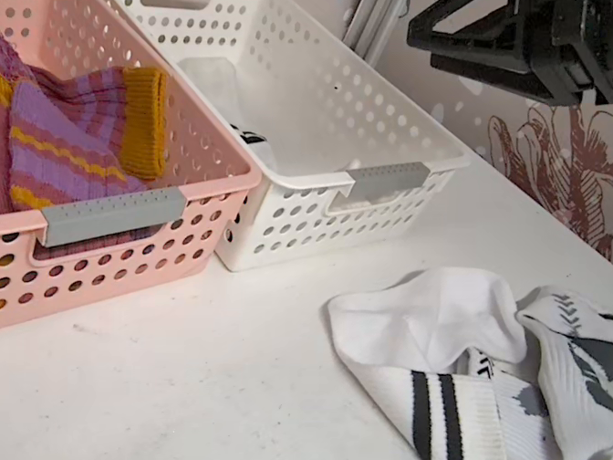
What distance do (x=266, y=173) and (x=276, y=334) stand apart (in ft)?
0.322

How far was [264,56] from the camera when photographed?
65.3 cm

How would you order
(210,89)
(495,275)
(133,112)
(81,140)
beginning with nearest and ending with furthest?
(81,140)
(133,112)
(495,275)
(210,89)

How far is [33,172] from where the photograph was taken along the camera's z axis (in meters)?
0.329

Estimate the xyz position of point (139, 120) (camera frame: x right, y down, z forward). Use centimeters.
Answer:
(-12.0, -7.2, 42.7)

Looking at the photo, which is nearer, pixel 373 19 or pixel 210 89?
pixel 210 89

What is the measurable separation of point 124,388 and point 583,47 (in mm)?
276

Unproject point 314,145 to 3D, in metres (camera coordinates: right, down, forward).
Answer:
(0.002, -0.074, 0.610)

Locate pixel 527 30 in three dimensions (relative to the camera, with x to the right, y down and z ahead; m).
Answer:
(0.106, -0.092, 0.351)

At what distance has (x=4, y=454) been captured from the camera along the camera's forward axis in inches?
10.12

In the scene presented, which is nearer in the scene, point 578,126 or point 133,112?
point 133,112

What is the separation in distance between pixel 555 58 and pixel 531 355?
23.0 cm

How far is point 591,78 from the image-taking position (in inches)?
14.30

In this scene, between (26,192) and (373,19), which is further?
(373,19)

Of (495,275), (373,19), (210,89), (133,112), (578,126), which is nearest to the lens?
(133,112)

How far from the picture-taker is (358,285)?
47.8cm

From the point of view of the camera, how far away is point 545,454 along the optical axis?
41.6 centimetres

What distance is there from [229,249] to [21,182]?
14.8 cm

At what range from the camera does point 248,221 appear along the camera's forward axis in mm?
395

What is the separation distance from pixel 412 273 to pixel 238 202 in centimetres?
19.8

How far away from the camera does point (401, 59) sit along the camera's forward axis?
0.898 metres

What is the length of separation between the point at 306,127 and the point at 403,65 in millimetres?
323

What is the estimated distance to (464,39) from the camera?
0.376 meters
